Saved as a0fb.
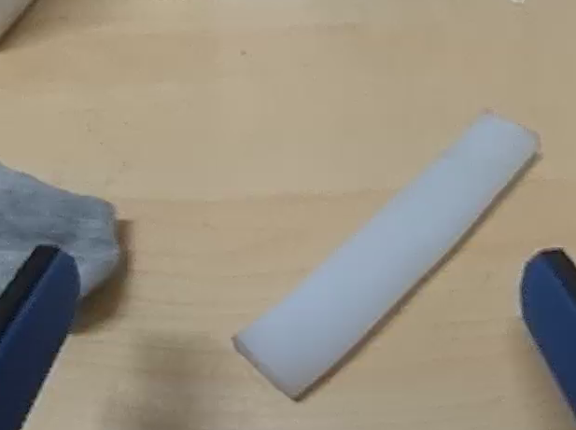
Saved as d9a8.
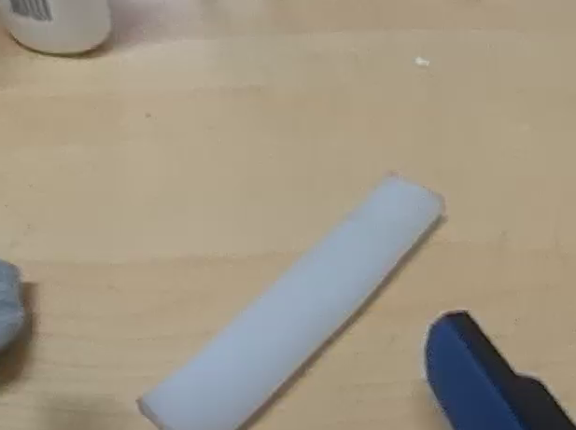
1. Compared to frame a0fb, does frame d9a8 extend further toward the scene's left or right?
Right.
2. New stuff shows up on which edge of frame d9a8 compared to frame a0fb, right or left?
Right.
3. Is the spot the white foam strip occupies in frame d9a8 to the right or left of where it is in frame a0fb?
Left.
